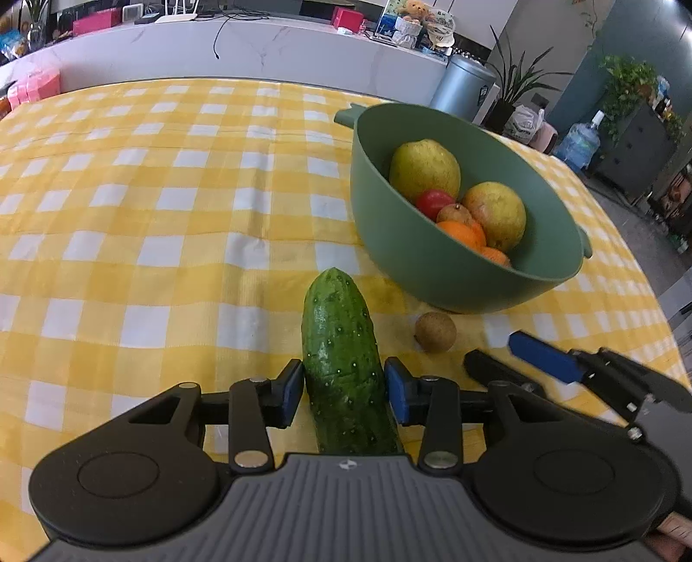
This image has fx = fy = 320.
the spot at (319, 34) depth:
1146 mm
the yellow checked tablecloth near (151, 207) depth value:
207 mm
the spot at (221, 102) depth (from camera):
320 mm
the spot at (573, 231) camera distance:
214 mm
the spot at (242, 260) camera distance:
202 mm
